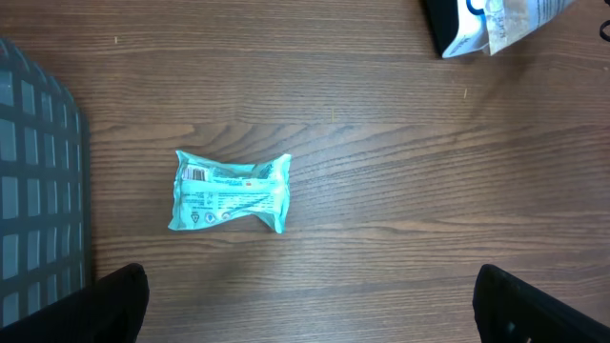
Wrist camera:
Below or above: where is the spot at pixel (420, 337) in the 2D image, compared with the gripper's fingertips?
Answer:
The spot at pixel (420, 337) appears below the gripper's fingertips in the 2D image.
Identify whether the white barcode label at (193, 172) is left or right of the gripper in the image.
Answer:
Left, no doubt.
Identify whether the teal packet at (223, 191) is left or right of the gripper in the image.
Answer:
Left, no doubt.
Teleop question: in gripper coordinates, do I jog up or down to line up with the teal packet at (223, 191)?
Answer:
Go down.
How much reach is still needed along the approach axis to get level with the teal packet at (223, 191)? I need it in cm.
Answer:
Around 20.7 cm forward.
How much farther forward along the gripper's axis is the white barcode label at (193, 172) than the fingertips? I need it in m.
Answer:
0.217 m more.
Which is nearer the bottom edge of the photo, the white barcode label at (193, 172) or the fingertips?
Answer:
The fingertips are nearer the bottom of the photo than the white barcode label at (193, 172).
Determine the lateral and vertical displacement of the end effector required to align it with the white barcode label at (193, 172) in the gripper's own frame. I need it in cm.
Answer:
Move 11.7 cm left and 7.0 cm down.
